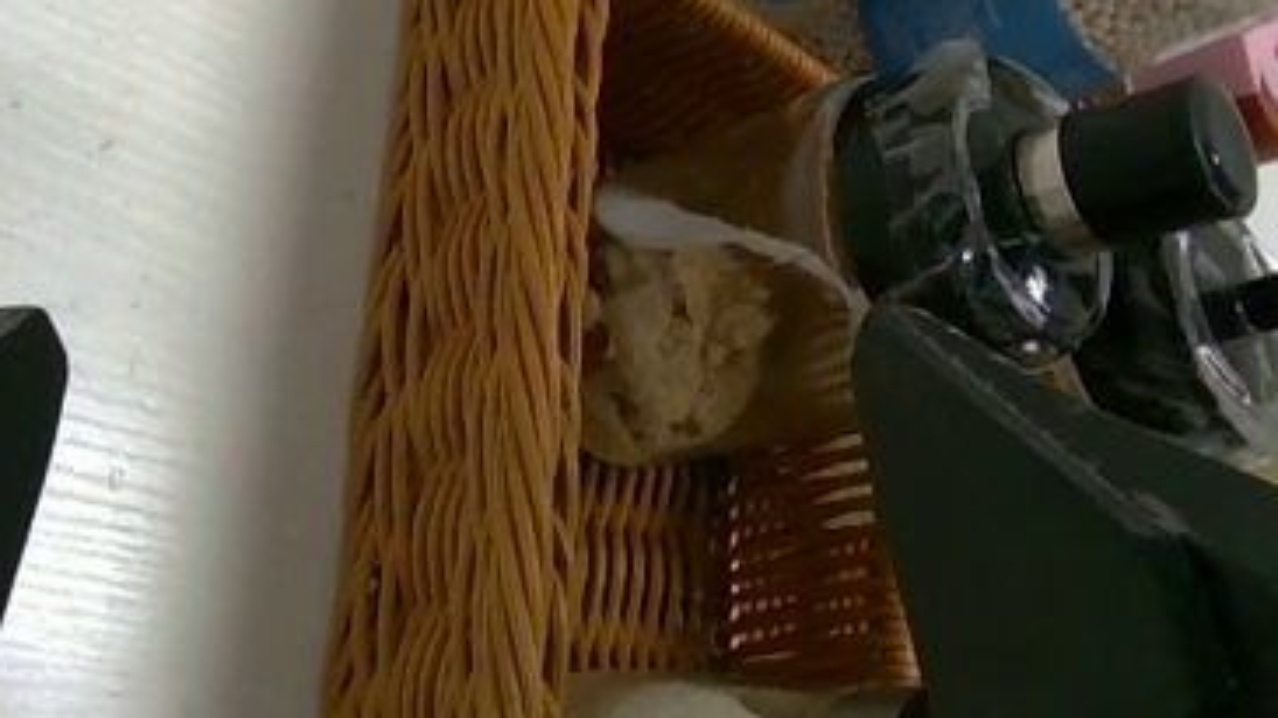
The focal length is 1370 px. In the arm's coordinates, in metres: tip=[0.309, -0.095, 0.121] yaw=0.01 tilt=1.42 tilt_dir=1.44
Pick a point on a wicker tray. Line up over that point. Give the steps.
Wicker tray: at (509, 569)
Going straight down, the gripper lands at: (20, 523)
Error right in the image ≈ 0.053 m
Error up in the image ≈ -0.009 m
Image right, in the arm's axes = (cos(yaw), sin(yaw)) = (cos(0.01), sin(0.01)) = (1.000, 0.010)
Image up, in the arm's axes = (-sin(yaw), cos(yaw)) = (-0.010, 1.000)
Move = error right × image right + error up × image up = 0.053 × (1.000, 0.010) + (-0.009) × (-0.010, 1.000) = (0.053, -0.008) m
Goal = tip + move = (0.309, -0.095) + (0.053, -0.008) = (0.362, -0.103) m
Length of the move = √(0.053² + (-0.008)²) = 0.054 m
Already lined up (within 0.02 m)? 0.054 ≥ 0.02, so no
